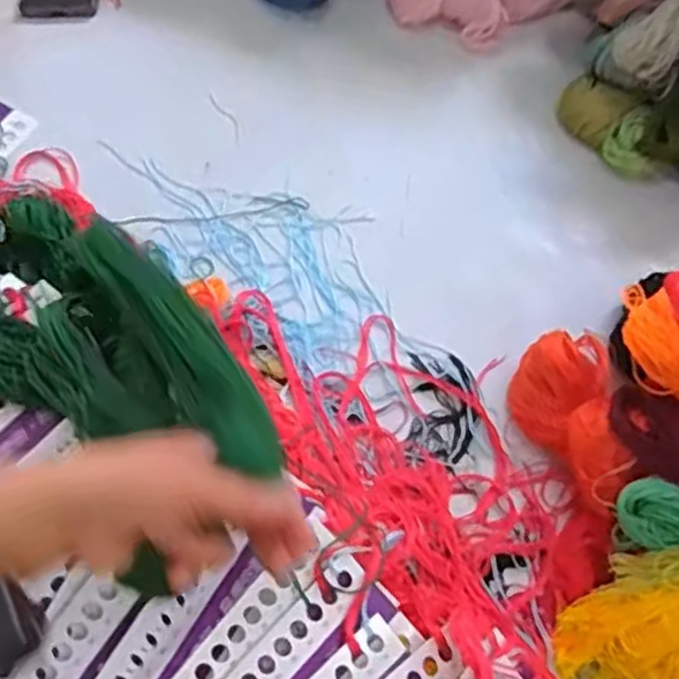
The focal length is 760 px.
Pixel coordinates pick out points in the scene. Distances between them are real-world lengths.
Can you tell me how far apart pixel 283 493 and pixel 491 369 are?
29.9cm

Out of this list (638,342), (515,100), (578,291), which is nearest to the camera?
(638,342)

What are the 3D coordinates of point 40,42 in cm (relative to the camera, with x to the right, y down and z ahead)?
(-29.4, -29.1, 77.9)

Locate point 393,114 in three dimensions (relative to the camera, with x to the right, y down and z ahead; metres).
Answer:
(0.052, -0.212, 0.746)

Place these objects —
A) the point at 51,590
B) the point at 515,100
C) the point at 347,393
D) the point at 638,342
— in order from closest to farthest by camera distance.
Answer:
1. the point at 51,590
2. the point at 638,342
3. the point at 347,393
4. the point at 515,100

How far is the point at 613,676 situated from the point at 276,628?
0.24 metres

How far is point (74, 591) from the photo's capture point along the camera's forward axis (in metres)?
0.43

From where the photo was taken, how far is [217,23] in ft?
2.63

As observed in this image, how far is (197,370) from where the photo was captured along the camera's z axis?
424 millimetres

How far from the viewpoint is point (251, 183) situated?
69.3cm

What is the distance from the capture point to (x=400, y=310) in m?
0.64

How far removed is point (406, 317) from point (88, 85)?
15.28 inches

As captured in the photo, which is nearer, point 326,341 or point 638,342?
point 638,342

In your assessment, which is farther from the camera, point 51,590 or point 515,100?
point 515,100

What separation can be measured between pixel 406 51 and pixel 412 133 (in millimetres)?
105

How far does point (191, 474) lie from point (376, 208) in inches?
15.80

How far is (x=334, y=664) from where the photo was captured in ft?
1.44

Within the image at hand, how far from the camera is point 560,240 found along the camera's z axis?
27.21 inches

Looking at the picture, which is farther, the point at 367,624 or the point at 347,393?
the point at 347,393

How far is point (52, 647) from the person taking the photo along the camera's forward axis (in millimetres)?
421

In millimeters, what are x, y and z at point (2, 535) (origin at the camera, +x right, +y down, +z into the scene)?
(-145, 84, 323)

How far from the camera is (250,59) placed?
77.6 centimetres

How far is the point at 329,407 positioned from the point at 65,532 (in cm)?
28.8
